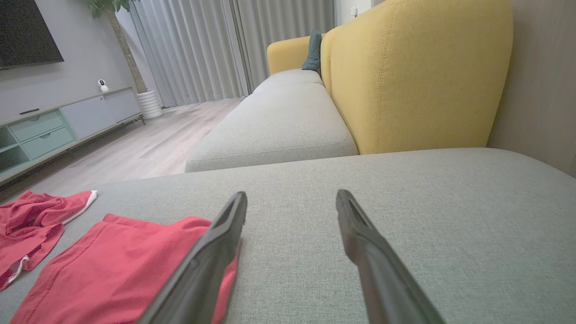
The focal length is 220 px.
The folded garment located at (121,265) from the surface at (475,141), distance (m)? 0.76 m.
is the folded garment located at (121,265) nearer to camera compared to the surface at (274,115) Yep.
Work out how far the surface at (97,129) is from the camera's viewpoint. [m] 2.26 m.
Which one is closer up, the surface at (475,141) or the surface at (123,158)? The surface at (475,141).
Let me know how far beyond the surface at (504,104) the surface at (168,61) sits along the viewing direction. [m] 3.04 m.
